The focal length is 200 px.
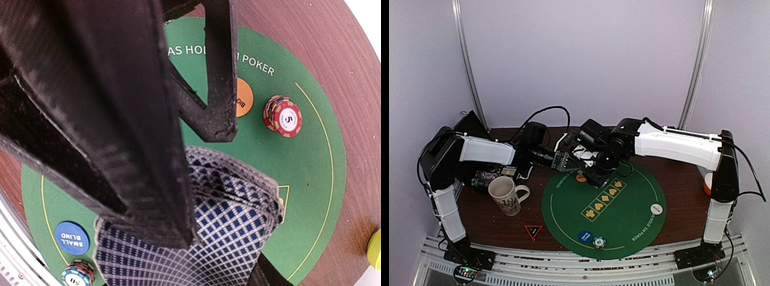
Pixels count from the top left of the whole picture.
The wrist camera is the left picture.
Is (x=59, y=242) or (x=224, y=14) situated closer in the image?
(x=224, y=14)

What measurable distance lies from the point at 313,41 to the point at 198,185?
0.324 metres

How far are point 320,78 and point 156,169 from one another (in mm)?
323

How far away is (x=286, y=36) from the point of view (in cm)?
24.9

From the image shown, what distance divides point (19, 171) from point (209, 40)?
27.4 centimetres

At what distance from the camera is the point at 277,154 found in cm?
24.6

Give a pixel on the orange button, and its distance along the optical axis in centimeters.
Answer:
[243,97], 23.2 centimeters

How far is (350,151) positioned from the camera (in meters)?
0.277

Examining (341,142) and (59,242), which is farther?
(341,142)

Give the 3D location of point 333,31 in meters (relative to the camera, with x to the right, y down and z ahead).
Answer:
(0.253, -0.198, 0.267)

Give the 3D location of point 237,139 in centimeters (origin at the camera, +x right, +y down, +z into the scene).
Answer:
(5.2, -0.2, 23.7)

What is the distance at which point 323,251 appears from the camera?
27.2cm

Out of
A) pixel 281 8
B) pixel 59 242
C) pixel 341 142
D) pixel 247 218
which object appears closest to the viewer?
pixel 247 218

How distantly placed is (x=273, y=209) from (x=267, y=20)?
11.16 inches

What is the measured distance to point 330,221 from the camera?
0.270m

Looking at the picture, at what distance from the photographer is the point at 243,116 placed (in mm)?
237

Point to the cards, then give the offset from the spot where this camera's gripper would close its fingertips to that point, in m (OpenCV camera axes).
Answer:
[229, 232], offset (0.010, -0.026, -0.033)

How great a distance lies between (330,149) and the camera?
0.864ft

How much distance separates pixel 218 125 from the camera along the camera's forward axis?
0.090 metres
